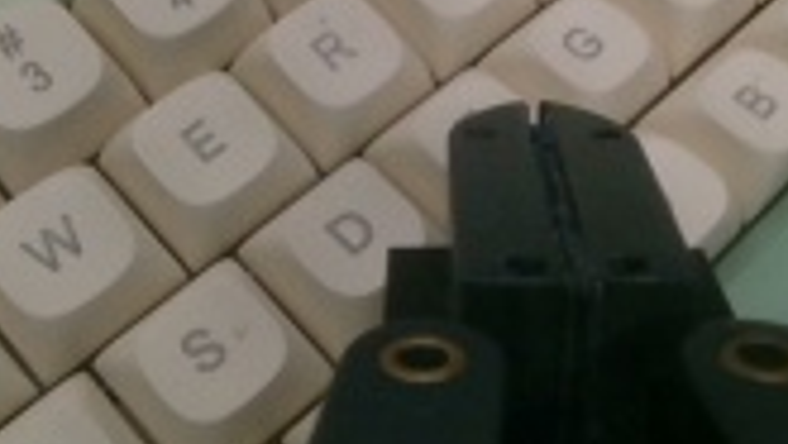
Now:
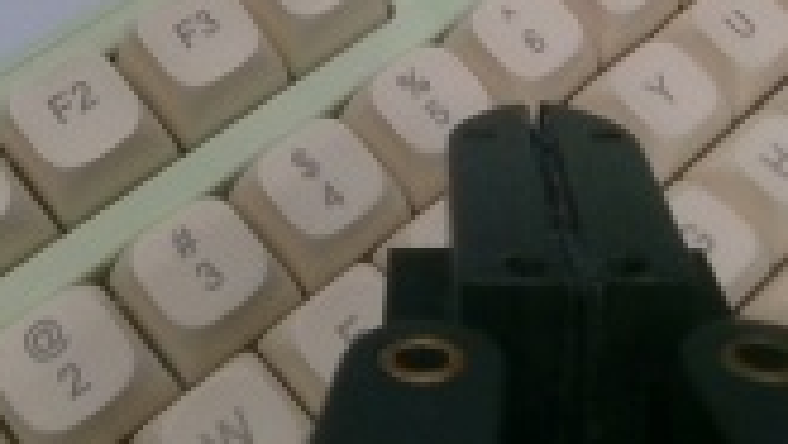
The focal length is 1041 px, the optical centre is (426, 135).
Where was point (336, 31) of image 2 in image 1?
out of view
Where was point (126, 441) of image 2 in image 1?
out of view
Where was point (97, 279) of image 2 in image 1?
out of view
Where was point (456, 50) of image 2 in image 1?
out of view
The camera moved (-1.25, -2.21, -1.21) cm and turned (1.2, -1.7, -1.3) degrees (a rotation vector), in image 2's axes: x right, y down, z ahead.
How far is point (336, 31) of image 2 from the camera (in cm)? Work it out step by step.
Match in image 1: out of view, so can't triangulate
Depth by eye ≈ 15.0 cm
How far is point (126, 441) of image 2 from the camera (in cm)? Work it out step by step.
Match in image 1: out of view, so can't triangulate
Depth by eye ≈ 12.2 cm
